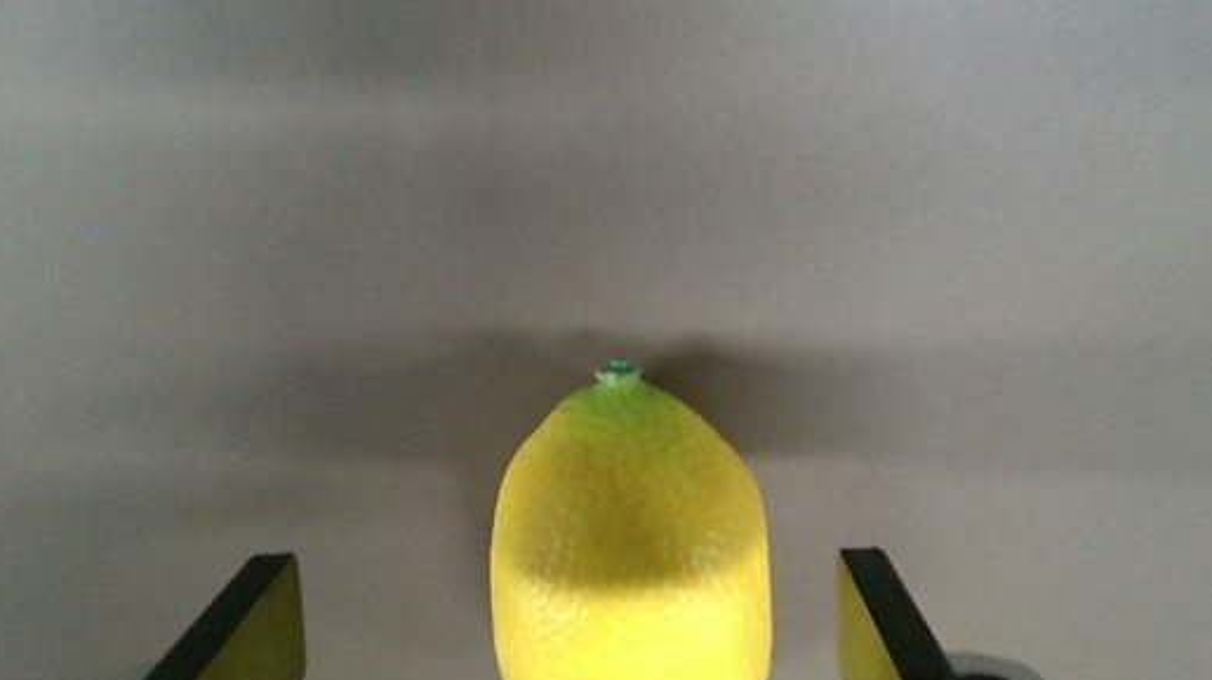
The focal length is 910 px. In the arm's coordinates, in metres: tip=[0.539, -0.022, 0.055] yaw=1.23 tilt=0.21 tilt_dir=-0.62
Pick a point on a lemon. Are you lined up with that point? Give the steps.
Lemon: at (627, 582)
Going straight down, the gripper lands at: (576, 530)
Offset right in the picture ≈ 0.010 m
Offset up in the picture ≈ -0.008 m
Picture right, in the arm's axes = (cos(yaw), sin(yaw)) = (cos(1.23), sin(1.23)) = (0.334, 0.942)
Picture up, in the arm's axes = (-sin(yaw), cos(yaw)) = (-0.942, 0.334)
Move = offset right × picture right + offset up × picture up = 0.010 × (0.334, 0.942) + (-0.008) × (-0.942, 0.334) = (0.011, 0.007) m
New position = tip + move = (0.539, -0.022) + (0.011, 0.007) = (0.550, -0.015) m
Length of the move = √(0.011² + 0.007²) = 0.013 m
Lined up (within 0.02 m)? 0.013 < 0.02, so yes
